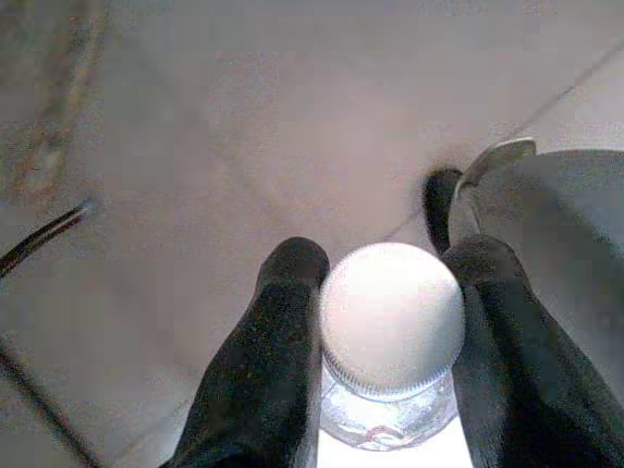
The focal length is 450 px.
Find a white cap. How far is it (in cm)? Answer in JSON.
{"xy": [390, 303], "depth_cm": 8.2}
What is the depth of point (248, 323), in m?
0.07
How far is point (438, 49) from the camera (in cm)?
55.1
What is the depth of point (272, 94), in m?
0.58
